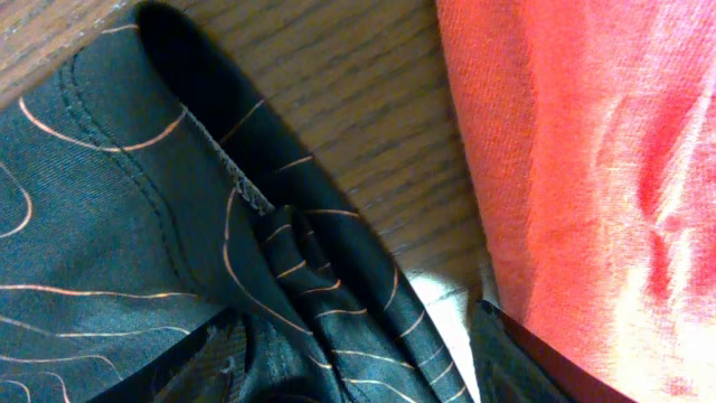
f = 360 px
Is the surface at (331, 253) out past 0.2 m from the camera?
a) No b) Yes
a

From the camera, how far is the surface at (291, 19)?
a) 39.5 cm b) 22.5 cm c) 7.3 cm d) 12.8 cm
c

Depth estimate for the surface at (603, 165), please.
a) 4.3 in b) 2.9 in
b

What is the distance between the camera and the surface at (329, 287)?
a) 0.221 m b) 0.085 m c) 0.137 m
b

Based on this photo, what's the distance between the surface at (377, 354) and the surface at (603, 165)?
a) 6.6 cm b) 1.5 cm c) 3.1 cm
a

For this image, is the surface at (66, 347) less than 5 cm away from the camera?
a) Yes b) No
b

